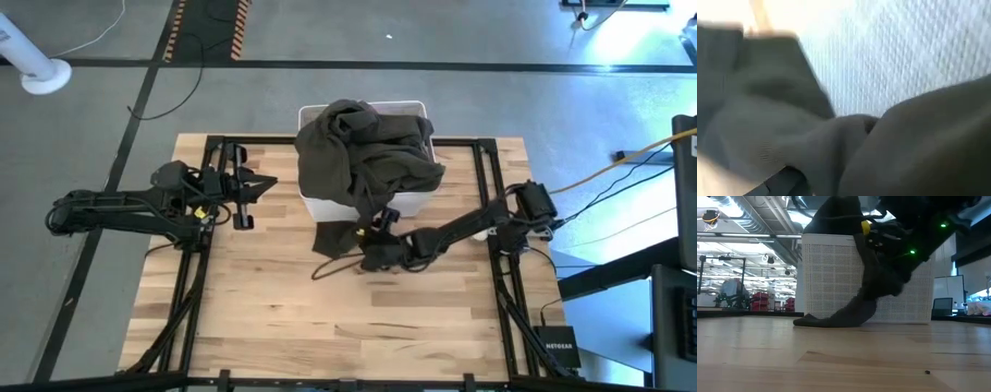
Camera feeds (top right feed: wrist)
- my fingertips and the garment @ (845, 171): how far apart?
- I'd put it at 2.2 centimetres.
